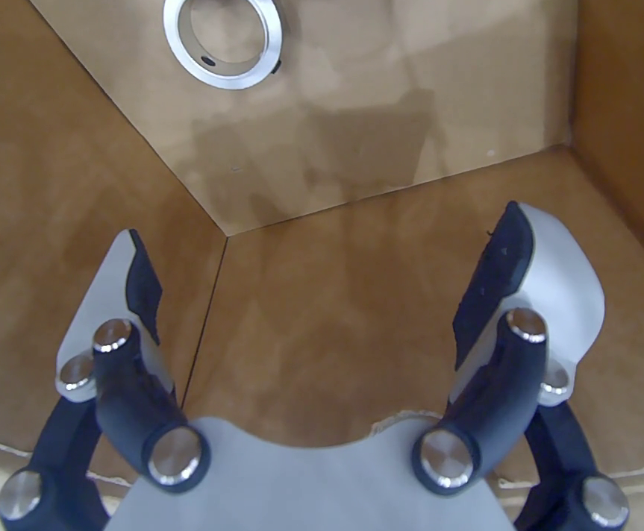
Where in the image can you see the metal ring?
(223, 25)

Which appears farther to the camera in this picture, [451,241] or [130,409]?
[451,241]

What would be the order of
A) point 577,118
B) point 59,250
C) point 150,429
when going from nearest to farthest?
point 150,429 < point 59,250 < point 577,118

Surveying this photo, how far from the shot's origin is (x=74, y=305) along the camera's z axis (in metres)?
0.144

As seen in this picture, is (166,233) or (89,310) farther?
(166,233)

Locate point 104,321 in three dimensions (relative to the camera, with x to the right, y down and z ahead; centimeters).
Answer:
(-5.5, 1.4, 9.1)

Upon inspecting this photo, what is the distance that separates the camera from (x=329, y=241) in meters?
0.211

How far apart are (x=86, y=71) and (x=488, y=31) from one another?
0.189m

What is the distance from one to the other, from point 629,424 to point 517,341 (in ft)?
0.255

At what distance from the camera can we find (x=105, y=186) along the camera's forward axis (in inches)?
6.43

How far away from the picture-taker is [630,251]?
14.2 centimetres

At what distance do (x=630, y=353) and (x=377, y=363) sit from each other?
0.094 meters

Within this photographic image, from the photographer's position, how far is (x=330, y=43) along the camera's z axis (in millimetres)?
145

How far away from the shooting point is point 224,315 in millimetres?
210

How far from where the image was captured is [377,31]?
0.141 meters

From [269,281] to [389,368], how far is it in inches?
3.47

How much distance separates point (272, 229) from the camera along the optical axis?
9.26 inches

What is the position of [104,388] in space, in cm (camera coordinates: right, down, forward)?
(-4.4, 2.5, 7.4)
